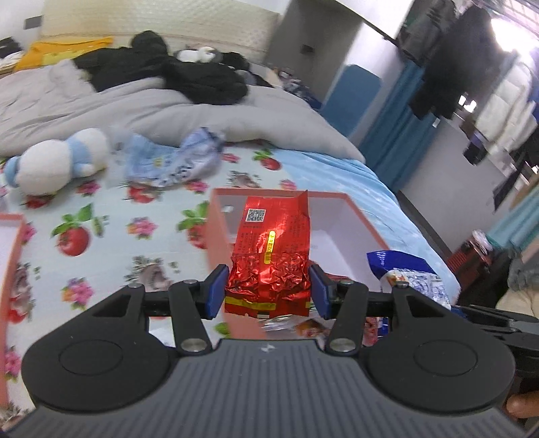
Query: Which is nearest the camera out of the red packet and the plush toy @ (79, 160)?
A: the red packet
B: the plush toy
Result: A
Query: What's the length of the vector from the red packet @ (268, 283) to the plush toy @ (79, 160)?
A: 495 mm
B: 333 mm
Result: A
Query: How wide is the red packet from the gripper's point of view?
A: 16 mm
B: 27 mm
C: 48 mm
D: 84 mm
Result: C
